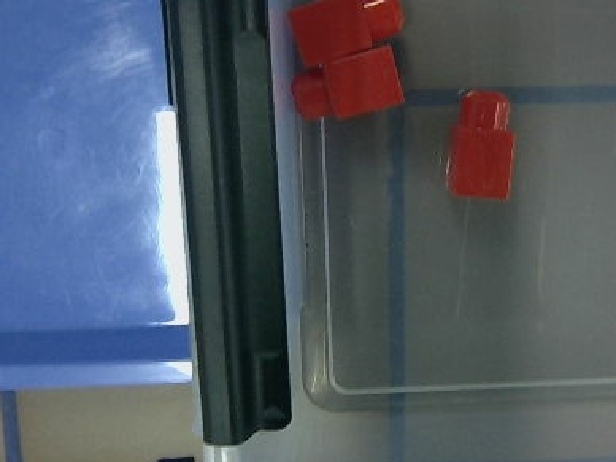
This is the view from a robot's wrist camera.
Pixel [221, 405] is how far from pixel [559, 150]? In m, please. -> Roughly 0.260 meters.
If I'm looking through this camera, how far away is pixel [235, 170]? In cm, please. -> Roughly 25.8 centimeters.
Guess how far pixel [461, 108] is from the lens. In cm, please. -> Roughly 39.8 centimeters.
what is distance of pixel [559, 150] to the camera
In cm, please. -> Roughly 42.4 centimeters.
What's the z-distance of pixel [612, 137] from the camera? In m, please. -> Roughly 0.421 meters.
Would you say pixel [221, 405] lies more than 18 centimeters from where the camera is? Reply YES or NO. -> YES.
